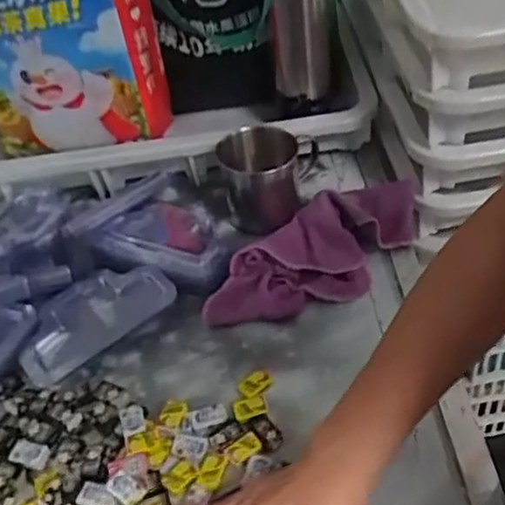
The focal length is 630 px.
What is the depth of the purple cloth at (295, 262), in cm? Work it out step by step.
Edges: (208, 297), (414, 237)
Real span ≈ 20.3 cm
Apparent span = √((414 − 208)² + (297 − 237)²) = 215 px
Distance = focal length × real span ÷ apparent span = 630 × 20.3 ÷ 215 = 59.5 cm
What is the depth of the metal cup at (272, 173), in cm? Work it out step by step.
Edges: (263, 124), (263, 235)
Real span ≈ 11.5 cm
Apparent span = 235 − 124 = 111 px
Distance = focal length × real span ÷ apparent span = 630 × 11.5 ÷ 111 = 65.3 cm
